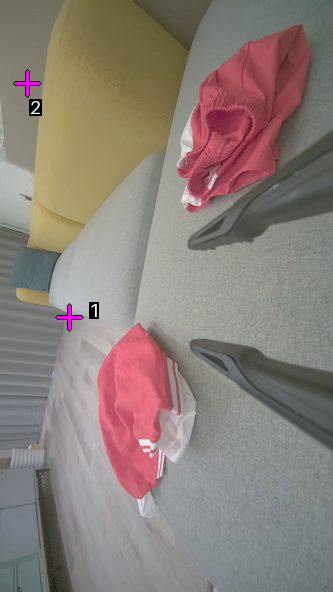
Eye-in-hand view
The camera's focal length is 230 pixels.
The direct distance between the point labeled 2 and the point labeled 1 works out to 263 centimetres.
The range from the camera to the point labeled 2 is 88 centimetres.
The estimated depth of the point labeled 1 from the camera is 308 centimetres.
